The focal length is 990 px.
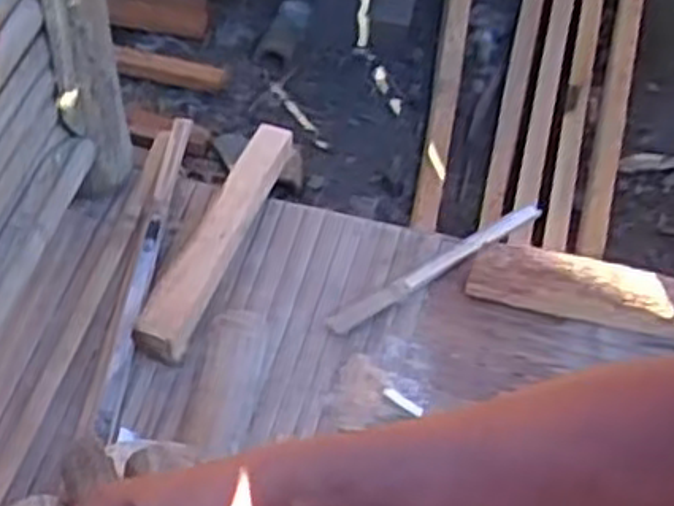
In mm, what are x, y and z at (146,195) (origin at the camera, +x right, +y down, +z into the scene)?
(-237, -70, 1226)

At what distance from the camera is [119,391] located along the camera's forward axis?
3.430 ft

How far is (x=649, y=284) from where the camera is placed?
45.58 inches

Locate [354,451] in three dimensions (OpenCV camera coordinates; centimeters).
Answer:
(0.8, 9.4, 46.7)

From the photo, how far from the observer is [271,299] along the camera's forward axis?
1144 millimetres

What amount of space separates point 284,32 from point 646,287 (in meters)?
1.78

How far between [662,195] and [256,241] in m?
1.60

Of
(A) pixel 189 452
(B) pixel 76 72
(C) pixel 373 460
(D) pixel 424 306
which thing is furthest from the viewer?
(D) pixel 424 306

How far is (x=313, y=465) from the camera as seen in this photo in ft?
1.53

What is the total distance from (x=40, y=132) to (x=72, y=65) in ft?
0.25

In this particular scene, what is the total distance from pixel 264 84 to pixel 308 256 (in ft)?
5.04

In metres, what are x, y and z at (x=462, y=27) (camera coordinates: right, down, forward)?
(0.306, -0.562, 2.663)

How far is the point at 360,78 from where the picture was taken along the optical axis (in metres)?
2.77

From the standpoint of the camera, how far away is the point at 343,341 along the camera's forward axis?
112.8cm

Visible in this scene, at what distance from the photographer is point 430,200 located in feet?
8.01

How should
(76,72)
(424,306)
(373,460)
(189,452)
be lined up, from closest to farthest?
(373,460)
(189,452)
(76,72)
(424,306)

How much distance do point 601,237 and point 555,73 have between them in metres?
0.60

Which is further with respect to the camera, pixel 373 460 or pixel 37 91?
pixel 37 91

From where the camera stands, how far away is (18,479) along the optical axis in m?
1.00

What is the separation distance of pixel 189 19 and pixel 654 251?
51.71 inches

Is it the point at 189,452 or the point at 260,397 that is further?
the point at 260,397

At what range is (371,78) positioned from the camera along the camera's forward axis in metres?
2.73
